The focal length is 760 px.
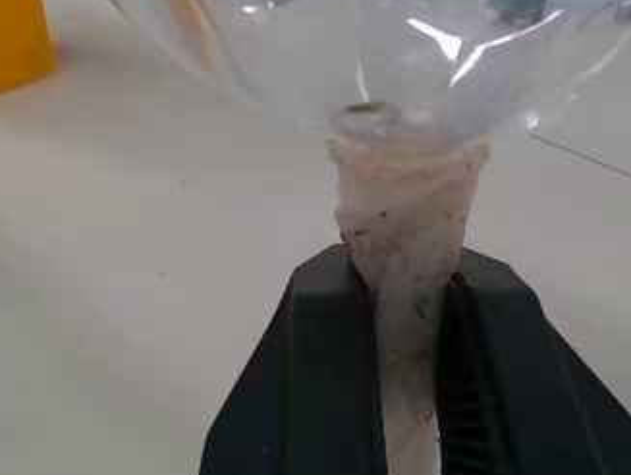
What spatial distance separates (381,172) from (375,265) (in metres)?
0.011

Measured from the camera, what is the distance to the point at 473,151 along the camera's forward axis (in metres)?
0.074

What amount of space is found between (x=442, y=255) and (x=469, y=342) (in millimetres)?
10

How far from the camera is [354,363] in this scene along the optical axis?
69 mm

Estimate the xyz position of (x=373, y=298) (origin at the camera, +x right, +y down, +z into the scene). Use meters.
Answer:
(0.006, 0.006, 0.080)

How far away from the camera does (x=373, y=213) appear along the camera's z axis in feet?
0.251

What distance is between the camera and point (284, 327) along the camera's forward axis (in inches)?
2.91

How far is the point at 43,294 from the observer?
0.176m

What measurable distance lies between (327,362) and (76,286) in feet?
0.405

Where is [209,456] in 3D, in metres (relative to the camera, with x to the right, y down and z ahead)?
(-0.009, 0.018, 0.064)

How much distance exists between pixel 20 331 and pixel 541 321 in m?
0.127

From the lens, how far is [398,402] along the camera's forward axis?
0.088 m

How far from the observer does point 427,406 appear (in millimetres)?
89

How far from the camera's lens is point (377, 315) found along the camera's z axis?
0.082 metres

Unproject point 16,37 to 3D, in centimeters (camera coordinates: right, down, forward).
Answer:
(-10.7, -7.1, 26.7)

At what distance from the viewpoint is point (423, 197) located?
75mm
